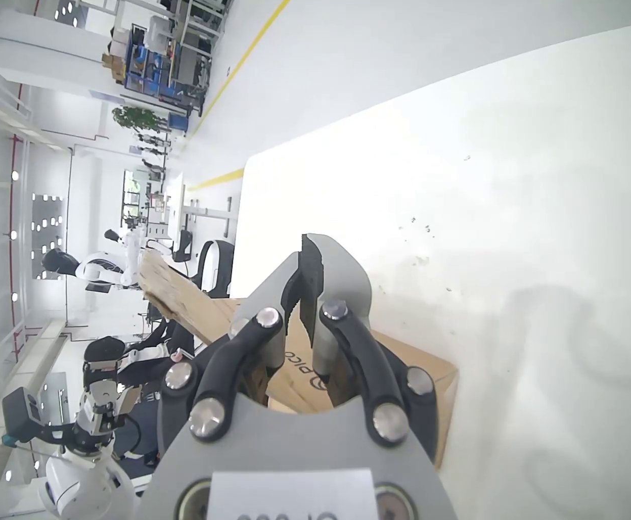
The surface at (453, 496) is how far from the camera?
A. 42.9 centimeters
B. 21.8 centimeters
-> B
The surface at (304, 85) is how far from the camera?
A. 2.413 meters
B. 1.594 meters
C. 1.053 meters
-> B
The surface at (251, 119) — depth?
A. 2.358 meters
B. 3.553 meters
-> A
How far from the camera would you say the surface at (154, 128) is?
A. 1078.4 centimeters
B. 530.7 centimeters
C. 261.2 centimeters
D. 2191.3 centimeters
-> B
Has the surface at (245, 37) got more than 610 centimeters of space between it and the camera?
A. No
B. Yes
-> A
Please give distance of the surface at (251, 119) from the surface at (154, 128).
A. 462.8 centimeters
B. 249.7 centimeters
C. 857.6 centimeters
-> A
